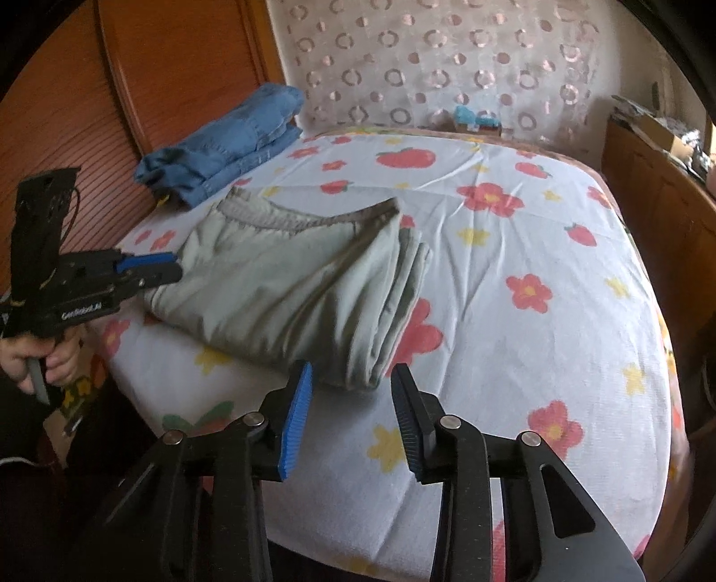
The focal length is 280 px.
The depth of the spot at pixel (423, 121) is 1.663 m.
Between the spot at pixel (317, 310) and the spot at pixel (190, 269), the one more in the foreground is the spot at pixel (317, 310).
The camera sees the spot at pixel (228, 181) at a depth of 0.358 m.
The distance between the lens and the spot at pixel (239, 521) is 0.040 m.
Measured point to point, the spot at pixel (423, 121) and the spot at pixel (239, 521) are 2.165 m apart.
